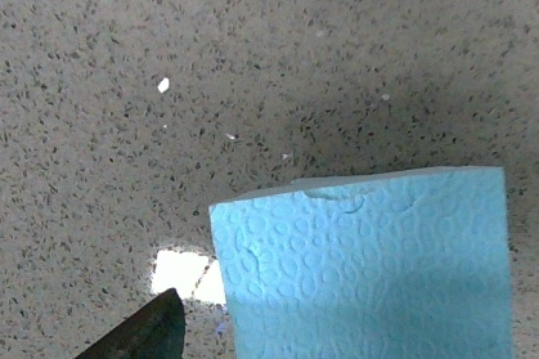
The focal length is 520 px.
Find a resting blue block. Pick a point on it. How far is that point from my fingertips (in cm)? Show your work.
Where the fingertips would meet: at (398, 310), depth: about 10.2 cm
Resting blue block: at (368, 283), depth: about 10.1 cm
Forward = object depth - fingertip depth = 10.1 - 10.2 = -0.1 cm
Right of the fingertips: about -0.6 cm
Down from the fingertips: about -0.6 cm
Distance = sqrt(forward^2 + right^2 + down^2) = sqrt((-0.1)^2 + (-0.6)^2 + (-0.6)^2) = 0.9 cm
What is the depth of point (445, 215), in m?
0.102
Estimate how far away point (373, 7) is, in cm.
20.9
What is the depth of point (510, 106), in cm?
21.6
